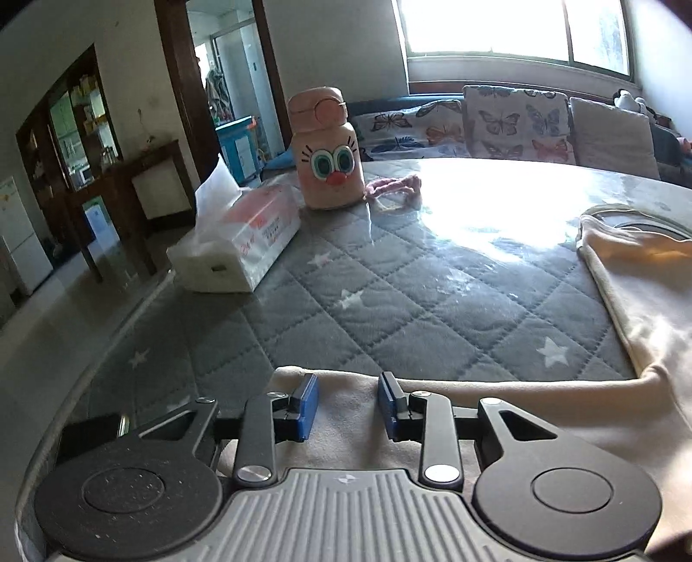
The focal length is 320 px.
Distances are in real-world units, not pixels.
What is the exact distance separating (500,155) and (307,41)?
52.64 inches

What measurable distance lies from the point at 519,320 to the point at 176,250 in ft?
0.948

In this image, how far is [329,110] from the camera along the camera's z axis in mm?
309

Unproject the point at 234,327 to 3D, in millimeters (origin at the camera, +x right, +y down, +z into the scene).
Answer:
(-90, 18, 240)

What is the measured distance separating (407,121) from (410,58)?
97.8 cm

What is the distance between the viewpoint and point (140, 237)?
1.953 metres

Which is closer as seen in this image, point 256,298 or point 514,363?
point 514,363

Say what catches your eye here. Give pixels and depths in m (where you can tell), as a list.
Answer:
- pink strap (395, 185): 0.379 m
- pink cartoon-face bottle (329, 160): 0.339 m
- tissue box (235, 251): 0.245 m
- cream garment (648, 311)
- grey quilted table cover (389, 303): 0.231 m

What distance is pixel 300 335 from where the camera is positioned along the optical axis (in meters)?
0.220

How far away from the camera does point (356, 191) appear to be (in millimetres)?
377

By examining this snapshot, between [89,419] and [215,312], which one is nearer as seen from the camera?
[89,419]

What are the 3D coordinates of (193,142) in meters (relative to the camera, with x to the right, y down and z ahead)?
(-1.219, -1.255, 2.050)

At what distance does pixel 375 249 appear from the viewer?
294 mm

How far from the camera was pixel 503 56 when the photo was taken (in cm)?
172.6

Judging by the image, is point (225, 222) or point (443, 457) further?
point (225, 222)

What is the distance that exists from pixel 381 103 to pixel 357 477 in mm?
1910

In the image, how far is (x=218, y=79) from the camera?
300.3 cm

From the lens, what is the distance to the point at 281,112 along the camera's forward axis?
1.817m
